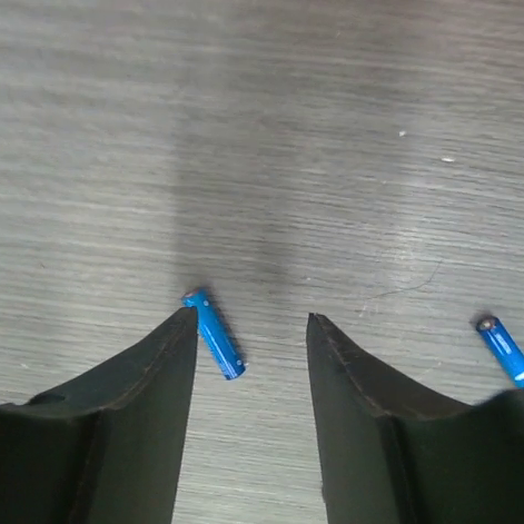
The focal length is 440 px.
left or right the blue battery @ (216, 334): left
